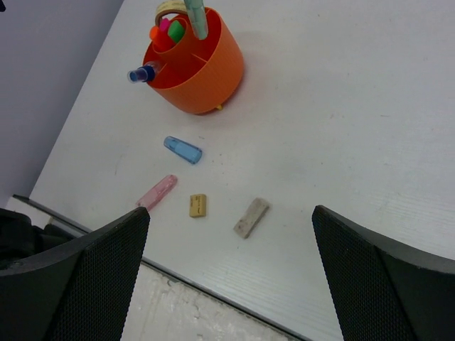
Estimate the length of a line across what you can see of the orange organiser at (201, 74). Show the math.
Real span ~ 13.6 cm
Opposite edges: (165, 98), (227, 28)
Span in pixels = sqrt((227 - 165)**2 + (98 - 28)**2) = 94 px
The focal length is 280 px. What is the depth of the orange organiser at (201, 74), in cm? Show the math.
Distance from the camera = focal length * real span / span in pixels = 280 * 13.6 / 94 = 40.5 cm
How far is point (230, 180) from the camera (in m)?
0.410
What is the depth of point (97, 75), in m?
0.693
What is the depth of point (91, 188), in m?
0.555
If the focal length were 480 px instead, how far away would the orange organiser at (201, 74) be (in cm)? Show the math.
Distance from the camera = focal length * real span / span in pixels = 480 * 13.6 / 94 = 69.4 cm
